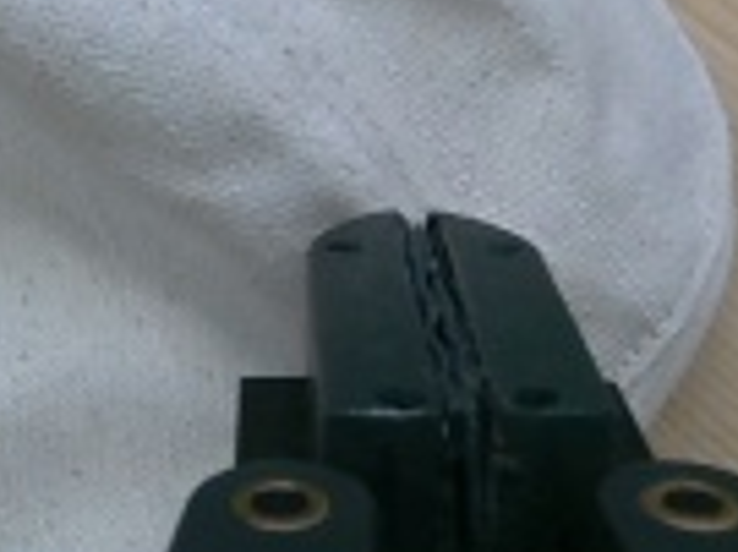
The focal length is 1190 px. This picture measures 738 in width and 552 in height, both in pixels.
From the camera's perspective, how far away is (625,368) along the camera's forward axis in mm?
130

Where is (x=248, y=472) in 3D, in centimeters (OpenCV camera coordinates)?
(-0.8, 1.2, 7.4)

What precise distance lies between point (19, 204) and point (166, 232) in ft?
0.050

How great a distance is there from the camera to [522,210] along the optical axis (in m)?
0.131

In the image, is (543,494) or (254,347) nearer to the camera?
(543,494)

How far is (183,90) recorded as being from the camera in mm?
106

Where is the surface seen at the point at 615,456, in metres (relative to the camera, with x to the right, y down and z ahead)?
(0.016, 0.012, 0.080)

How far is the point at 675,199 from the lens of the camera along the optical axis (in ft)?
0.475

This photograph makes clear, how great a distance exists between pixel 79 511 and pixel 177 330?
0.020m

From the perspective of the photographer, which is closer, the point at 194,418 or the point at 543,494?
the point at 543,494

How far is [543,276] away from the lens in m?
0.097

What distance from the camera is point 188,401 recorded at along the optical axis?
11.7 cm

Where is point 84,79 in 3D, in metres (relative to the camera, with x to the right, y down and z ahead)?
(-0.025, -0.018, 0.105)

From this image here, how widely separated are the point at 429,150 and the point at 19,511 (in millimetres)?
56

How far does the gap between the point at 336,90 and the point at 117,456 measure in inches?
1.66

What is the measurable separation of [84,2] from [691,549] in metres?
0.077

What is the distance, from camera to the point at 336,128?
116mm

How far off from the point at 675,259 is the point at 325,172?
0.049 m

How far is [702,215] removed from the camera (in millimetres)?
147

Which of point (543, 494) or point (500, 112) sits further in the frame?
point (500, 112)

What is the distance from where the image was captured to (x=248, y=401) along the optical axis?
3.60 inches
